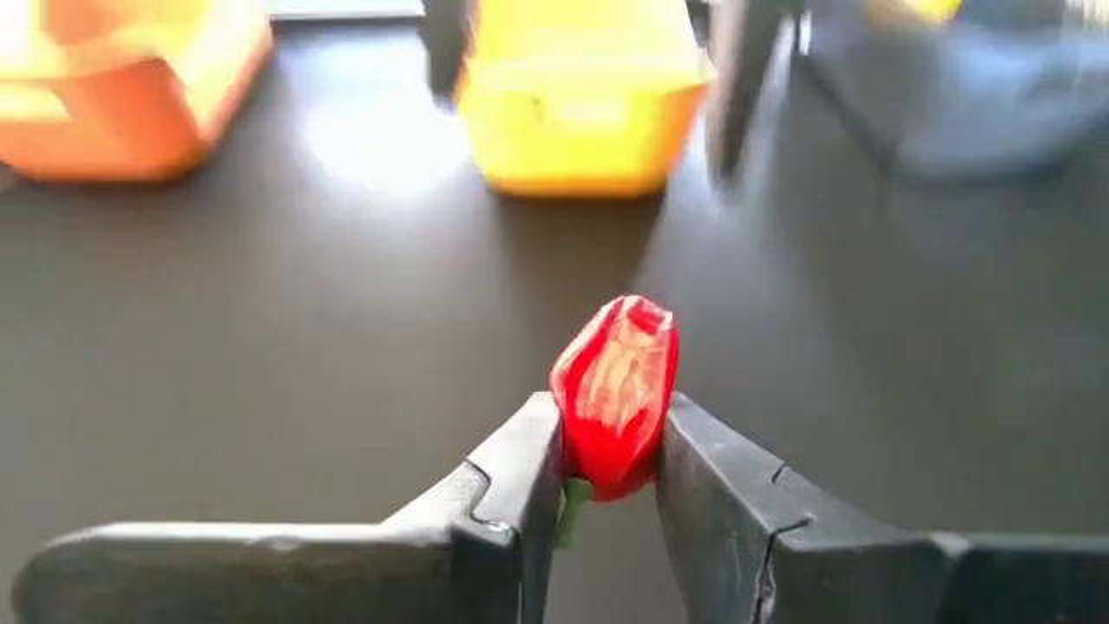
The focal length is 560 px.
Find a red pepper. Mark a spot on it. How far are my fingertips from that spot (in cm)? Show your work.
Where the fingertips would meet: at (612, 415), depth: about 11.0 cm
Red pepper: at (614, 370), depth: about 10.0 cm
Forward = object depth - fingertip depth = 10.0 - 11.0 = -1.0 cm
Right of the fingertips: about 0.0 cm
Down from the fingertips: about -1.0 cm
Straight-line distance = sqrt(forward^2 + right^2 + down^2) = sqrt((-1.0)^2 + 0.0^2 + (-1.0)^2) = 1.4 cm
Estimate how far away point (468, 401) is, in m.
0.24
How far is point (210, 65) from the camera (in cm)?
33.9
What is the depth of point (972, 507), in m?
0.21
